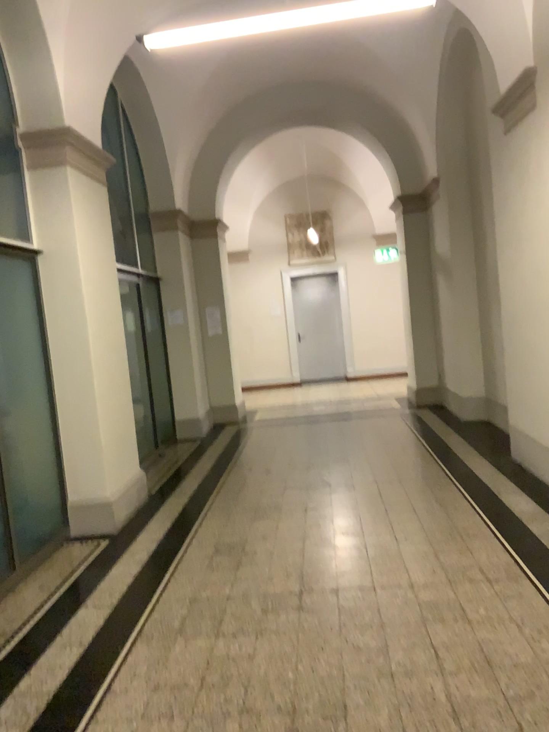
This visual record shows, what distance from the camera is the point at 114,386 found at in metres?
4.93

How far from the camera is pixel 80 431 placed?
466 cm

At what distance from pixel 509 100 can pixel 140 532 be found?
4.37m

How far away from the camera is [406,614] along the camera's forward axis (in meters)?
2.98

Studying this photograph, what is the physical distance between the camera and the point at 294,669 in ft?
8.48

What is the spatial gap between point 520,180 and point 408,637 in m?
3.44

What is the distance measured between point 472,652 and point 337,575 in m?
0.99

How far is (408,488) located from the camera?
15.7ft

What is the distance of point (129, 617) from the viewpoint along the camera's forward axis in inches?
128

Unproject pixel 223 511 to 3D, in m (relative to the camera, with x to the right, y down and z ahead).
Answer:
(-0.40, 1.23, 4.89)

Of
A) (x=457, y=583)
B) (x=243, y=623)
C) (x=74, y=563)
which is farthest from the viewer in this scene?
(x=74, y=563)

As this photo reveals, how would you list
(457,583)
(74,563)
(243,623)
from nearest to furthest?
(243,623), (457,583), (74,563)

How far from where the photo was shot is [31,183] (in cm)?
448

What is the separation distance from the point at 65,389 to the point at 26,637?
195 centimetres

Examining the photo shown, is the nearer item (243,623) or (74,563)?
(243,623)

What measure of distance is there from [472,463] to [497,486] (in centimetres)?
52

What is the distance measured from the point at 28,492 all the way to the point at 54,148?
2.46 meters

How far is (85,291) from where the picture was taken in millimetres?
4672

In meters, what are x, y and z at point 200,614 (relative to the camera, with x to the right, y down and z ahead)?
(-0.38, 1.33, 3.17)

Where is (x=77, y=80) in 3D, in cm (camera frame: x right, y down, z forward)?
(-146, -207, 456)

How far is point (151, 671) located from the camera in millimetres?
2672
